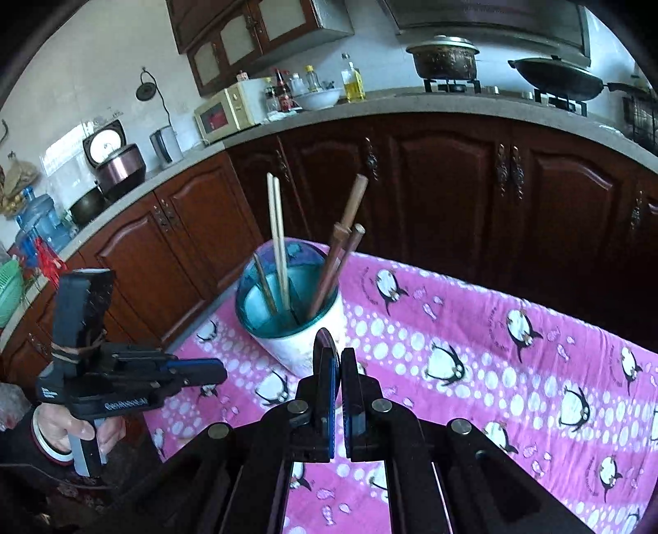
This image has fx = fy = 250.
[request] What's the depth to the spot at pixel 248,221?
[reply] About 1290 millimeters.
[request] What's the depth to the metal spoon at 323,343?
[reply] About 123 millimeters.
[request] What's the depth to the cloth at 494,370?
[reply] About 251 millimeters.
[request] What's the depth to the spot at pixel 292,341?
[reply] About 245 millimeters.
